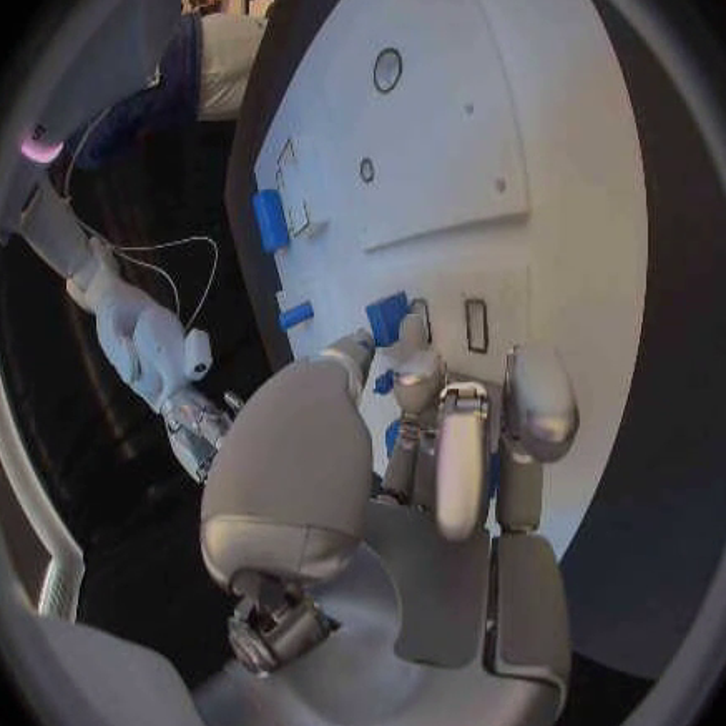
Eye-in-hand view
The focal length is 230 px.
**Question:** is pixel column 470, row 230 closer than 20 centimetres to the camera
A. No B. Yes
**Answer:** B

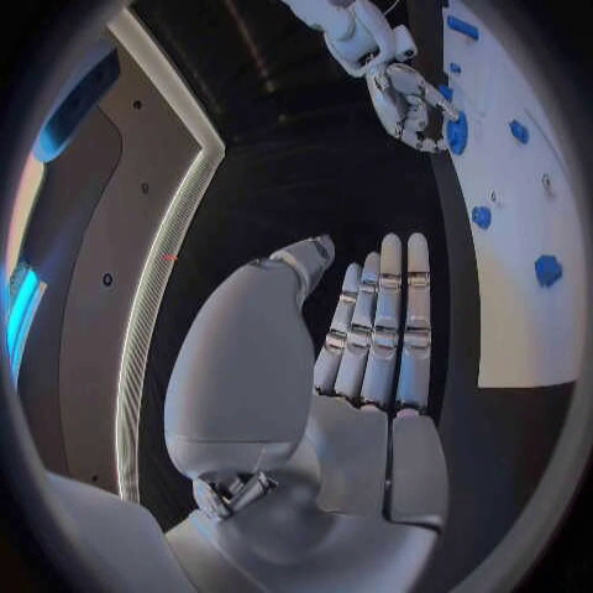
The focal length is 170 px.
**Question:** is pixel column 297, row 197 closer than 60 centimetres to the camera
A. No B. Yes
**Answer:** A

